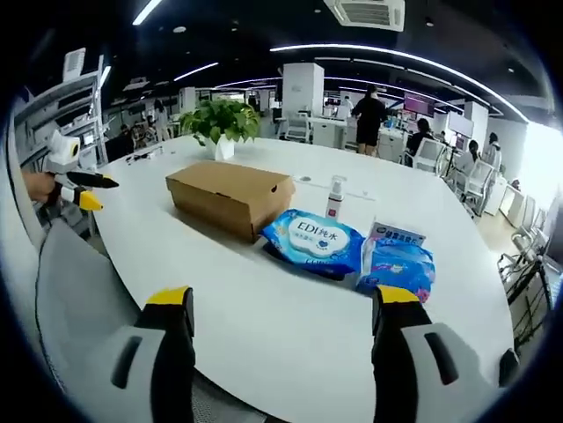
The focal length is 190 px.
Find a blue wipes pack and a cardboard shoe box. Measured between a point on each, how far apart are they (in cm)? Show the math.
Blue wipes pack: pixel (315, 242), depth ≈ 31.0 cm
Cardboard shoe box: pixel (239, 198), depth ≈ 32.5 cm
Gap in the image plane ≈ 15.3 cm
Depth gap = 32.5 - 31.0 = 1.5 cm
Distance = √(gap in the image plane² + depth gap²) = √(15.3² + 1.5²) = 15.4 cm
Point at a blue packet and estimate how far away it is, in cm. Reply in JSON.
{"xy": [396, 263], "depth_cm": 23.5}
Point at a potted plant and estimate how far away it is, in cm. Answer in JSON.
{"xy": [222, 122], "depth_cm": 71.4}
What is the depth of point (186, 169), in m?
0.460
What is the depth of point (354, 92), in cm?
495.3
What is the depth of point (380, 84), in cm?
443.4
